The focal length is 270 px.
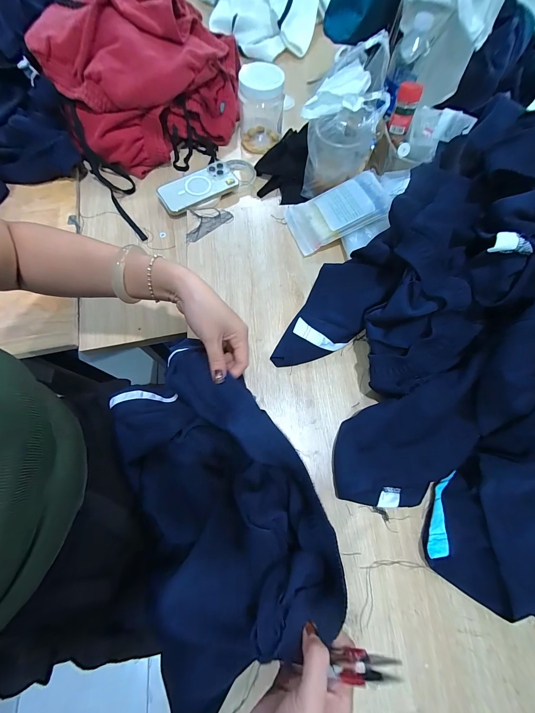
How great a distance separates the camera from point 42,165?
1.809 ft

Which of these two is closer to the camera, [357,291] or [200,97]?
[357,291]

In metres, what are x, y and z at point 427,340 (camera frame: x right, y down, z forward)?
(0.198, -0.020, 0.336)

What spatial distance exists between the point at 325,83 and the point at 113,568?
0.729 metres

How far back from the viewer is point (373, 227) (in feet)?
1.571

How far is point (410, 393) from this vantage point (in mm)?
347

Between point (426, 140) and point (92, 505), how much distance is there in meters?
0.774

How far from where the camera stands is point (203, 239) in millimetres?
505

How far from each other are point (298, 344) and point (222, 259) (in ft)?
0.697

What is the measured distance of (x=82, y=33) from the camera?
50.1 cm

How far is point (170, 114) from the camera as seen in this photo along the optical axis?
1.866 ft

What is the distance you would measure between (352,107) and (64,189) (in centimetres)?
58.2

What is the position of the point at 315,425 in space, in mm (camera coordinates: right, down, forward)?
(72, 102, 403)

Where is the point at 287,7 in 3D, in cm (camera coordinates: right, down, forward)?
(5.5, -93.8, 73.1)

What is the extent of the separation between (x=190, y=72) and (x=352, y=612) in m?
0.938

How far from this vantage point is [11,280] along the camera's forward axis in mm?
325

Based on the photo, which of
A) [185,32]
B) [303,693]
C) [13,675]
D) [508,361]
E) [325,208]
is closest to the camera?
[303,693]

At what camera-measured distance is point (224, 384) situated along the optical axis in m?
0.335

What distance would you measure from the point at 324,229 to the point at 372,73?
23.6cm

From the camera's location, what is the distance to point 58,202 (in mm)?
566

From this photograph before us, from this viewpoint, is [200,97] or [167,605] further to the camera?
[200,97]

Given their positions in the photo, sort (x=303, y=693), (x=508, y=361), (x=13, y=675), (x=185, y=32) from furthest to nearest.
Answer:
(x=185, y=32)
(x=13, y=675)
(x=508, y=361)
(x=303, y=693)
